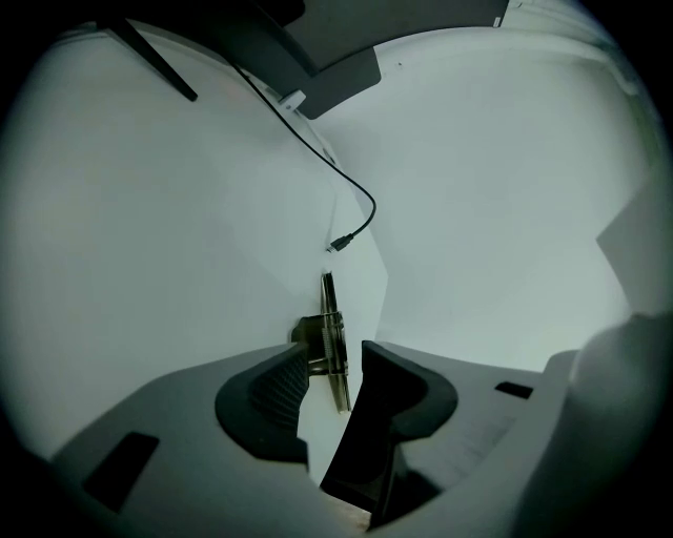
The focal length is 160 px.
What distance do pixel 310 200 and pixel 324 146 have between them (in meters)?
0.359

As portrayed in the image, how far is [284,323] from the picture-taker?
134 mm

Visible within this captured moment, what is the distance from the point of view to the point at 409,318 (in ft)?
2.387

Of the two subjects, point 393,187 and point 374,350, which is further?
point 393,187

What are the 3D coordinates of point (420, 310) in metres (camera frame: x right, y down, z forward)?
(0.407, 0.209, 0.695)

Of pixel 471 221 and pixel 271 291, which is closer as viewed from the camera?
pixel 271 291

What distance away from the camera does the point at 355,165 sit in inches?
22.86

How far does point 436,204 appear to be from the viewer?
1.734 feet

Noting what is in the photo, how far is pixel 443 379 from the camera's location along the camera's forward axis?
0.147 ft

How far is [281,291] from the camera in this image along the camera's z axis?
143 mm

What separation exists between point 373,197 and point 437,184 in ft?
0.840

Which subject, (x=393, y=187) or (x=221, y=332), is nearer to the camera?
(x=221, y=332)

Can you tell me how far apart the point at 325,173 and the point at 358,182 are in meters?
0.289

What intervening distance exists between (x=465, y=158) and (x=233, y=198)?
0.744 meters

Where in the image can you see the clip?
(331, 346)

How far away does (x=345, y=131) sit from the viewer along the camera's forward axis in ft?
1.778

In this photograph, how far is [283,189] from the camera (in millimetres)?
191

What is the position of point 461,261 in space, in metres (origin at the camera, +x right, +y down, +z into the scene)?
(0.524, -0.025, 0.561)
